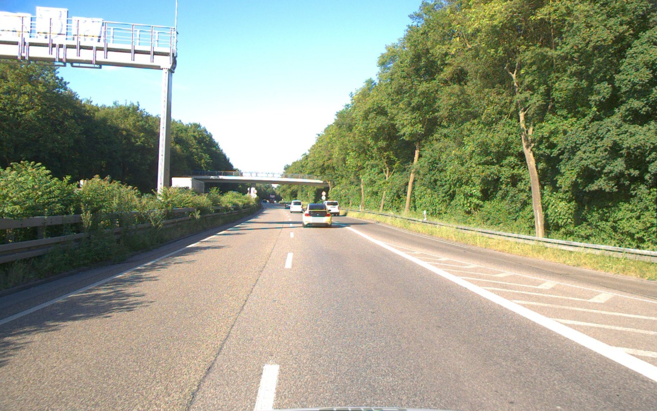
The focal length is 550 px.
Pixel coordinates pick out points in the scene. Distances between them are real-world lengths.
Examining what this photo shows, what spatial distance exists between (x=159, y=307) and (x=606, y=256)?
1376 centimetres

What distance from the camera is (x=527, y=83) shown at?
76.3 feet

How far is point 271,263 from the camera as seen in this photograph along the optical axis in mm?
14207

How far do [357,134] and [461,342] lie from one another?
56.7 metres

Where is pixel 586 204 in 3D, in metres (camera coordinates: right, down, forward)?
(9.87, 0.07, 21.55)

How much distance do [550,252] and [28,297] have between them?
15.9m

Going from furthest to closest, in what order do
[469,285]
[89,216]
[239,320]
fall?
[89,216] > [469,285] > [239,320]

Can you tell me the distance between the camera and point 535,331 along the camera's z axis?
21.9ft

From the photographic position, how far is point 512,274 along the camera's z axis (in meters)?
13.1

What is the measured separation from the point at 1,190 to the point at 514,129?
24.0m

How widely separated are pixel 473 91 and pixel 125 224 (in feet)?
71.8

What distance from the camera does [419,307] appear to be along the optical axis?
8.25 meters

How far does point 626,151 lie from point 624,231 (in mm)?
3795

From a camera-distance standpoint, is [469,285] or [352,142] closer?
[469,285]

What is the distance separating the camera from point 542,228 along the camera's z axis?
23.6 m

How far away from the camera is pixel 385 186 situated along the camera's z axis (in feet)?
185

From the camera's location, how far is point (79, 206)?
1391cm

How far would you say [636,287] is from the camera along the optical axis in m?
12.4

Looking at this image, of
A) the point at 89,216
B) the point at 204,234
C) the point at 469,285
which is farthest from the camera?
the point at 204,234

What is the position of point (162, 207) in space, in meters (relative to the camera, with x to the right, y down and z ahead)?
(-7.26, 0.23, 23.34)

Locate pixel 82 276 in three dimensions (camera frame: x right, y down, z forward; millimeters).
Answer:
(-5153, 1454, 11353)

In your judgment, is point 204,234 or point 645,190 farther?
point 204,234

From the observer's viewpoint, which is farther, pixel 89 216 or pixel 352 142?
pixel 352 142
